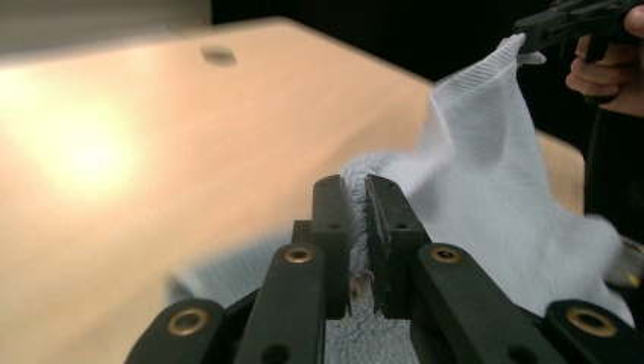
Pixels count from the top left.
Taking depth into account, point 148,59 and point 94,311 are 374 millimetres apart.
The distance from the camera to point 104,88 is 384 millimetres.
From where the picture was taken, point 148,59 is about 458 millimetres away.
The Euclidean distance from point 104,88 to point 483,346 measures 459 millimetres.
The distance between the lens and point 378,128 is 453 millimetres.
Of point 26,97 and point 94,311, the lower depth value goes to point 94,311.
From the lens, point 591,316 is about 53 millimetres away.
